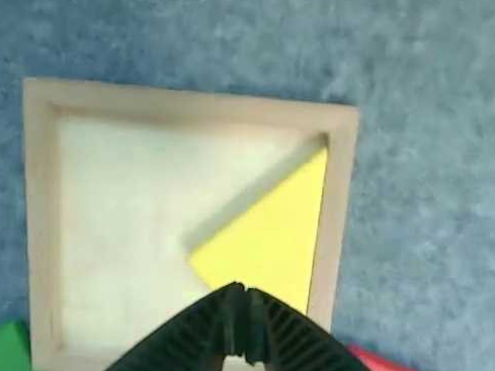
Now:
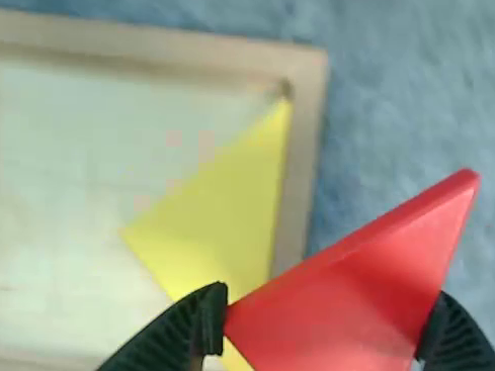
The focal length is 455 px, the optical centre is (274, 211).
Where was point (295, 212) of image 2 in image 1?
[332, 240]
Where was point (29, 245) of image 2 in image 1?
[111, 268]
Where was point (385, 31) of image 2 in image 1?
[407, 87]
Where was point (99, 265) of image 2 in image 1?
[170, 283]
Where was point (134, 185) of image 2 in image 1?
[197, 219]
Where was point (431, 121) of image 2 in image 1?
[446, 161]
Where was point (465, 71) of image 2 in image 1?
[475, 119]
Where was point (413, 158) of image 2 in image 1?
[430, 191]
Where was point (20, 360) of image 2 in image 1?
[109, 360]
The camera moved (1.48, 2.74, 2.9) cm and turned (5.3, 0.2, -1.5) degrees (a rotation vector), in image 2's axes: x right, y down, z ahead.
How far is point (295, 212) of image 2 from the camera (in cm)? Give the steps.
Match in image 1: (332, 240)
Lens distortion: small
With the camera's turn undone = (332, 240) rotated by (-5.3, -0.2, 1.5) degrees = (330, 284)
Shift in y = 284 − 212 = 72 px
Pixels from centre = 284 − 211 = 73 px
Depth = (focal length × move down − pixels from centre × move ahead) / shift = (455 × 2.74 − 73 × 2.9) / 72 = (1246.7 − 211.7) / 72 = 1035 / 72 = 14.4 cm
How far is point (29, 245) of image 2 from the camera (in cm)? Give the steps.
Match in image 1: (111, 268)
Lens distortion: small
With the camera's turn undone = (111, 268) rotated by (-5.3, -0.2, 1.5) degrees = (105, 307)
Shift in x = 105 − 29 = 76 px
Pixels from centre = 105 − 274 = -169 px
Depth = (focal length × move right − pixels from centre × move ahead) / shift = (455 × 1.48 − (-169) × 2.9) / 76 = (673.4 − (-490.1)) / 76 = 1163.5 / 76 = 15.3 cm
